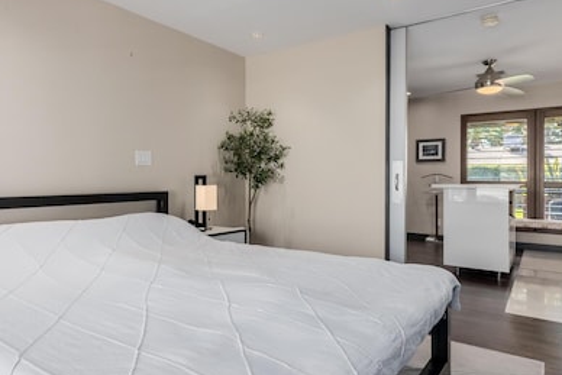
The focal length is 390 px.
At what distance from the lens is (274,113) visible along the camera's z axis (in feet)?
14.6

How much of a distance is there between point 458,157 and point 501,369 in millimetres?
5048

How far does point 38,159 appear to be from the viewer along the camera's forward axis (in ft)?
8.15

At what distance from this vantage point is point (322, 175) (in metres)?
4.21

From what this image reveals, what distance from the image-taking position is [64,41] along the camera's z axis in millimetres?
2635

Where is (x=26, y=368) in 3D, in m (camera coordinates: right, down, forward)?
(-0.64, 0.46, 0.90)

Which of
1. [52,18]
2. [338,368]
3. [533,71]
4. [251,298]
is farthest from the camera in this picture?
[533,71]

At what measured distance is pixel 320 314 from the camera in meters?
1.45

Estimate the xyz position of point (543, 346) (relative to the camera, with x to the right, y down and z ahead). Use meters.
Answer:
(1.71, 1.07, 3.05)

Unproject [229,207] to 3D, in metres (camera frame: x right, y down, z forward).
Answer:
(-0.61, 0.22, 4.39)

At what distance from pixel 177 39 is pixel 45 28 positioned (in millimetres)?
1344

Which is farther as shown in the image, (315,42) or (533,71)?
(533,71)

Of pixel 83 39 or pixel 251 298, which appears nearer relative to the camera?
pixel 251 298

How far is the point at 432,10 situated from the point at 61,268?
3.52 m

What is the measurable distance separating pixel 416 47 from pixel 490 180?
10.8 ft

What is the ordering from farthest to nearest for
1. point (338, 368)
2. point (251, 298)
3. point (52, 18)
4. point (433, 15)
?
point (433, 15)
point (52, 18)
point (251, 298)
point (338, 368)

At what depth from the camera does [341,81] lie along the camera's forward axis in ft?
13.4

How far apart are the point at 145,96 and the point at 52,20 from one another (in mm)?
946

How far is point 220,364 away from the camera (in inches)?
39.8

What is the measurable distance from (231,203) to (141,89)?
1.67 metres

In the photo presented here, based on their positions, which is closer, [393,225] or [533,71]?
[393,225]

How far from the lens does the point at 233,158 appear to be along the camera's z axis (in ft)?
13.9

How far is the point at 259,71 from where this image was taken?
14.9 ft
